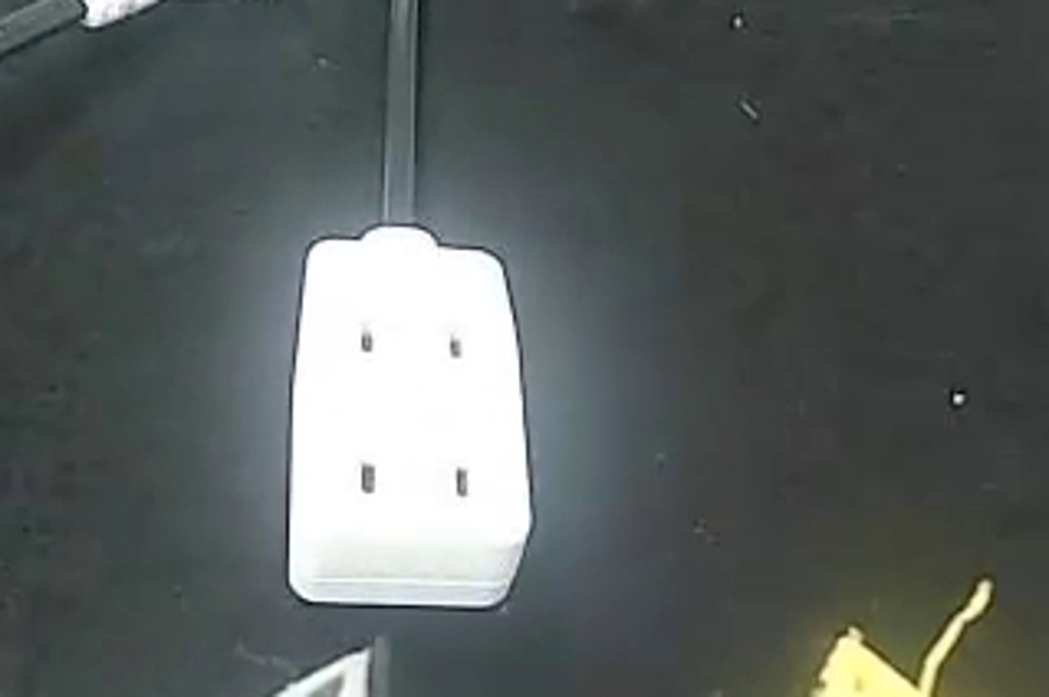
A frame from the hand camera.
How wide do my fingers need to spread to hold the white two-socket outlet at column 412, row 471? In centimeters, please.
Approx. 3.0 centimeters.
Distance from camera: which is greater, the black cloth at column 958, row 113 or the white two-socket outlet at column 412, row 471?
The black cloth.
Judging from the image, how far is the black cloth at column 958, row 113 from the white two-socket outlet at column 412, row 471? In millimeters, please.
Approx. 158 millimeters.
